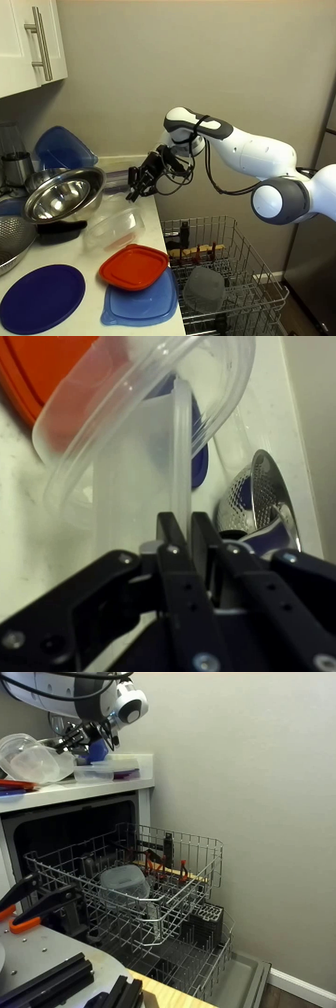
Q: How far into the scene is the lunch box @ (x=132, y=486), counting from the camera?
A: 188 mm.
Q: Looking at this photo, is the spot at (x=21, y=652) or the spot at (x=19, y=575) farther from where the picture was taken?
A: The spot at (x=19, y=575).
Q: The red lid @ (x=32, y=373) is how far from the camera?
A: 248 mm.
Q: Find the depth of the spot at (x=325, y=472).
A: 715 mm.
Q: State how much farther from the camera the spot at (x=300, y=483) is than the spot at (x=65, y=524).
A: 447 mm.
